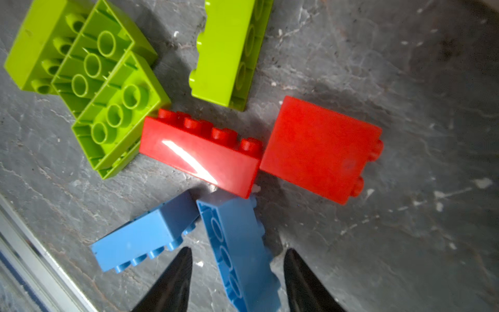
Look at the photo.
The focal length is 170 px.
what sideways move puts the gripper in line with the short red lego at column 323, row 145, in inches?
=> Right by 1.3 inches.
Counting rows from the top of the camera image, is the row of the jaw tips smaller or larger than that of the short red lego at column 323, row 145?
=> Larger.
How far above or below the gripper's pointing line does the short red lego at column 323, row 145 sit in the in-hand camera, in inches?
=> Up by 2.4 inches.
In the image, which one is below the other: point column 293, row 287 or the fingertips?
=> Point column 293, row 287.
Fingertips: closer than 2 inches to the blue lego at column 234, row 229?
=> Yep.
